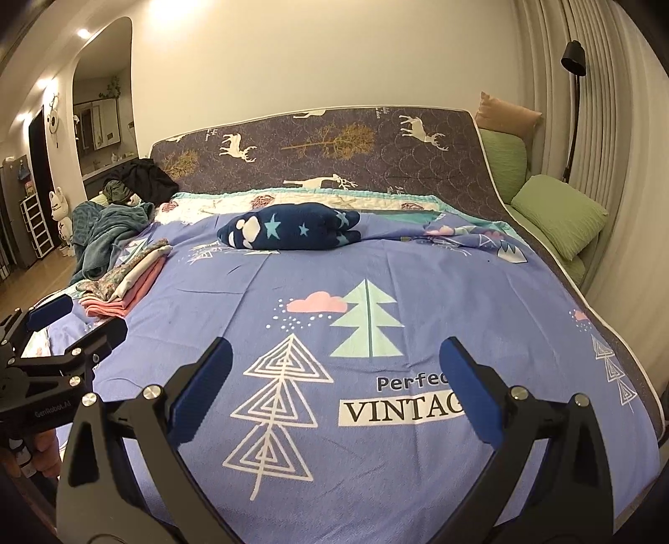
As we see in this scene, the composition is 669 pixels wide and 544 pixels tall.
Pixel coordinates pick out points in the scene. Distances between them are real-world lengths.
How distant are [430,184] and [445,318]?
86.0 centimetres

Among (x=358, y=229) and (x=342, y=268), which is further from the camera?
(x=358, y=229)

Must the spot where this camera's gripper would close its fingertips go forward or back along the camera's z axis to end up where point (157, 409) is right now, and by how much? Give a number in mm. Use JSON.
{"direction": "back", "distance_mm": 71}

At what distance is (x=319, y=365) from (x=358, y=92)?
1404 mm

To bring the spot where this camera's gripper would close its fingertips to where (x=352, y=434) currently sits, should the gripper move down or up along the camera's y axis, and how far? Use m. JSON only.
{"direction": "down", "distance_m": 0.130}

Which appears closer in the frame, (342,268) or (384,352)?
(384,352)

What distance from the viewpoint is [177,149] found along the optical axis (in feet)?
4.097

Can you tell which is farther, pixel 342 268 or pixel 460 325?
pixel 342 268

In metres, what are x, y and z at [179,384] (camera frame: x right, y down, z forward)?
(-0.055, 0.042, 0.072)

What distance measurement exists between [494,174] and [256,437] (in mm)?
1429

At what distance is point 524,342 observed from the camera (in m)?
0.296

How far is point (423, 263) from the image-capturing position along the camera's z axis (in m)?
0.480

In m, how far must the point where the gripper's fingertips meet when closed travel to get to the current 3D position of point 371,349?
0.202

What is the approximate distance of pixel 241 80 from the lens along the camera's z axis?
117.1 centimetres

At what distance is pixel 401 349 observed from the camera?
1.019 feet

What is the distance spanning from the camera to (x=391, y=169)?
43.22 inches

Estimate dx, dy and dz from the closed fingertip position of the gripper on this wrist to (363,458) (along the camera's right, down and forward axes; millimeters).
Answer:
(25, 145, 64)

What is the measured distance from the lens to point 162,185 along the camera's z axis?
110.3cm

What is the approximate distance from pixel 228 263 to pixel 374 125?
1.052 metres

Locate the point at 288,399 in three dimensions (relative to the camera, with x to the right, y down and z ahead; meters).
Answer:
(-0.052, 0.147, 0.253)

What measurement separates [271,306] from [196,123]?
1559 mm

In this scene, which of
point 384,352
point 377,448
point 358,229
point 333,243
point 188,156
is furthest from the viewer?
point 188,156

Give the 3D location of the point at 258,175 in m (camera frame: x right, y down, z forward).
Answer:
(-0.368, -0.429, 1.141)

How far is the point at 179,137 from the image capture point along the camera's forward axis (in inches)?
49.46

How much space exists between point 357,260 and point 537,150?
144.7cm

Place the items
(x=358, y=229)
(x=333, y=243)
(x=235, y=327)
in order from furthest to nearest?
(x=358, y=229) → (x=333, y=243) → (x=235, y=327)

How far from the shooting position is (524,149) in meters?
1.085
